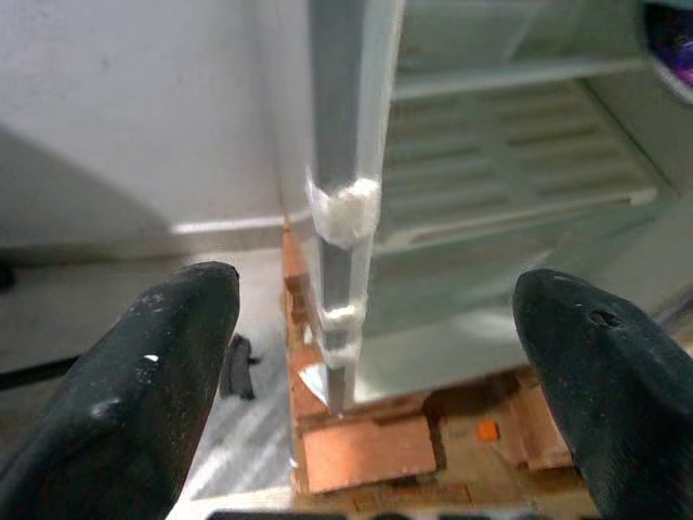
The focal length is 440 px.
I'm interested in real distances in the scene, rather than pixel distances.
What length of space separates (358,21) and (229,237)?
0.793 meters

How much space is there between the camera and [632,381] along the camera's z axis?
0.062 metres

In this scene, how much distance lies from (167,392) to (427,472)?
0.727 m

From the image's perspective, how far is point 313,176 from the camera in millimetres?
184

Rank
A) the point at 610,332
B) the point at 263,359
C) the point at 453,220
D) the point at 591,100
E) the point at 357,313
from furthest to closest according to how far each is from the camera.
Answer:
the point at 263,359 > the point at 591,100 > the point at 453,220 > the point at 357,313 > the point at 610,332

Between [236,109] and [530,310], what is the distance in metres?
0.639

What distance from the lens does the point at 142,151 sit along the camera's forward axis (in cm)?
69.4

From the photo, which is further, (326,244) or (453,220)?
(453,220)

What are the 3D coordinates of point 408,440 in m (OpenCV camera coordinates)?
(0.091, 0.286, 0.684)

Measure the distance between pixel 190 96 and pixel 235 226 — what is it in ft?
0.965

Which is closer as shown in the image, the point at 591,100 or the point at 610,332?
the point at 610,332

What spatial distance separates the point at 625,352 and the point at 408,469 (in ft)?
2.221

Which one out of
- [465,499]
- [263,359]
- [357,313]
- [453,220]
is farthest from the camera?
[263,359]

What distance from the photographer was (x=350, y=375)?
16.69 inches

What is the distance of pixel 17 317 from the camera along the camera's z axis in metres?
0.825

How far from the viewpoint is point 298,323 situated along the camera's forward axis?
784 mm

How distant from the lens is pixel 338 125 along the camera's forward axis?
0.162m

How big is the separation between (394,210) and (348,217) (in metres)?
0.196

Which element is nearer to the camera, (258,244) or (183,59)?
(183,59)

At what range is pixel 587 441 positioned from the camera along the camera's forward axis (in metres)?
0.073

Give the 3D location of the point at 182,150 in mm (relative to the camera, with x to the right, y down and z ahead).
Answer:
(-272, -175, 703)

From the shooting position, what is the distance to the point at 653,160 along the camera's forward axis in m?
0.457

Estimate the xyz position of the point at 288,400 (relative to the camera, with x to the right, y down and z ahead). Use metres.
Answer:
(-0.110, 0.251, 0.772)
